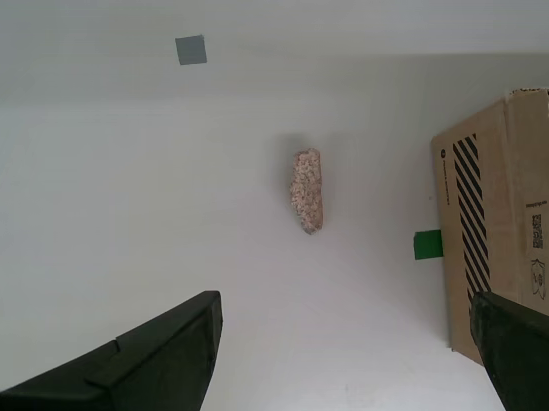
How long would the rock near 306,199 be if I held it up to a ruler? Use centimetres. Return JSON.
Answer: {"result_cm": 6.7}
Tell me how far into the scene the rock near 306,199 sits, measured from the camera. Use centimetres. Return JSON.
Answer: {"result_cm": 32.2}
